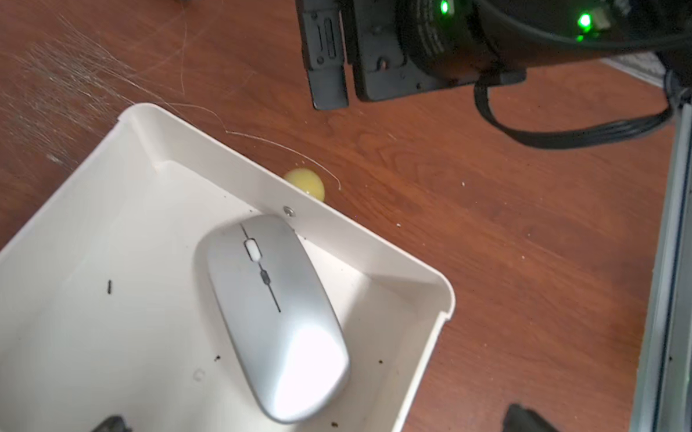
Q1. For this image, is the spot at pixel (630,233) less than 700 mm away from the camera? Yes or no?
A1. yes

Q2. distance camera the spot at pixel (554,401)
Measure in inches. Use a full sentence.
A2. Relative to the camera, the spot at pixel (554,401) sits at a depth of 12.1 in.

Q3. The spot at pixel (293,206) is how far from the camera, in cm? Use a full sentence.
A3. The estimated depth of the spot at pixel (293,206) from the camera is 27.4 cm.

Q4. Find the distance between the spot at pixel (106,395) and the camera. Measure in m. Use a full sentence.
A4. Looking through the camera, the spot at pixel (106,395) is about 0.258 m away.

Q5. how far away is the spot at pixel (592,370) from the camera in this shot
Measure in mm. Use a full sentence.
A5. In camera coordinates, the spot at pixel (592,370) has a depth of 319 mm.

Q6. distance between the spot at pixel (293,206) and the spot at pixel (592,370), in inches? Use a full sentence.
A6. Measured in 3D, the distance from the spot at pixel (293,206) to the spot at pixel (592,370) is 10.3 in.

